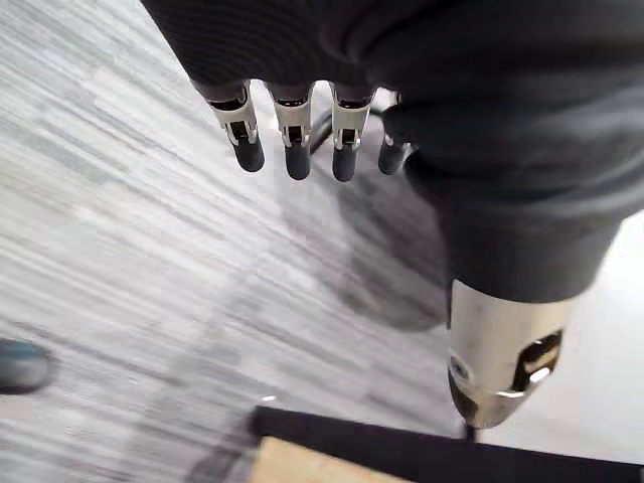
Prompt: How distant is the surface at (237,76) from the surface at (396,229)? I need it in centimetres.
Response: 88

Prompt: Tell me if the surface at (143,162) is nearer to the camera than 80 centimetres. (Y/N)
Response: Y

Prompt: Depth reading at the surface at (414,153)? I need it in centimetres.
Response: 7

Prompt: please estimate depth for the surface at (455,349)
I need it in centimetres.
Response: 9

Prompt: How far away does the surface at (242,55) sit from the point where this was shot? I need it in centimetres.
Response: 8

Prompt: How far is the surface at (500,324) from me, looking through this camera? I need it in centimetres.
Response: 8

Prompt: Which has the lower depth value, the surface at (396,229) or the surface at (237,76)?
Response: surface at (237,76)

